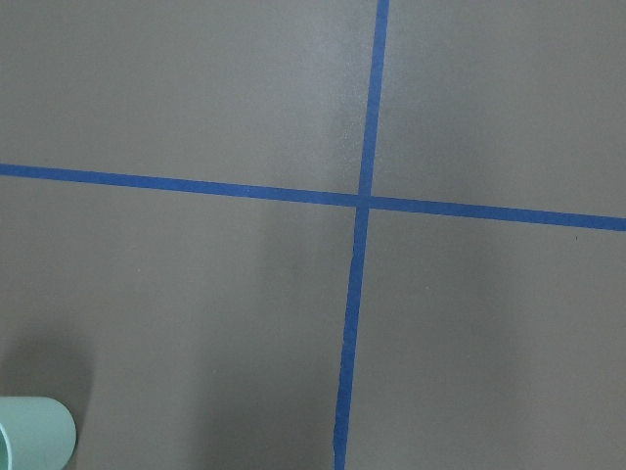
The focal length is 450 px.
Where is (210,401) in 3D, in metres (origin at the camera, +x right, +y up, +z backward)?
(-0.075, -0.124, -0.333)

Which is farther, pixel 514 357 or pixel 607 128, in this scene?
pixel 607 128

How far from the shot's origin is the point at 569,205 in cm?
34.4

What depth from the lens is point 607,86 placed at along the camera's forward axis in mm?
361

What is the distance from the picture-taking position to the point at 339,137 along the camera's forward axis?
369mm

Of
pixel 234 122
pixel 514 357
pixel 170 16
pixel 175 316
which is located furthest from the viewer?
pixel 170 16

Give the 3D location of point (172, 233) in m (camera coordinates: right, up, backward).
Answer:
(-0.113, 0.000, -0.362)

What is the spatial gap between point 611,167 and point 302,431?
30.8 centimetres

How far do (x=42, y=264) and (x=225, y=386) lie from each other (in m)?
0.18

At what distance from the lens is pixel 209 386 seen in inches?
13.19

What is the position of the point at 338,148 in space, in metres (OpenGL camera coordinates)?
(0.021, 0.069, -0.367)

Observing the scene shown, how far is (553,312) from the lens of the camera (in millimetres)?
329

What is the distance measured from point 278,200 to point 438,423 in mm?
203

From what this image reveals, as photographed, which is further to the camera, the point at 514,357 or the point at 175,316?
the point at 175,316

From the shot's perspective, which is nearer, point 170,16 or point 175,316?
point 175,316

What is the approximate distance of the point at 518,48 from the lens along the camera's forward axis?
374 mm

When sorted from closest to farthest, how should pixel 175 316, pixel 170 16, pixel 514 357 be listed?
1. pixel 514 357
2. pixel 175 316
3. pixel 170 16

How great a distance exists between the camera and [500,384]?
1.054ft

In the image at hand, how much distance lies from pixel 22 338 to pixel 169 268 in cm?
12.6

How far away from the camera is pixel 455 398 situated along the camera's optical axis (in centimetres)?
32.2

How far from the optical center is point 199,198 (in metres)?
0.37

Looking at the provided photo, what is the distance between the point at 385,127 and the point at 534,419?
0.24 metres

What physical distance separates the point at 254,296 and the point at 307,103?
165 millimetres
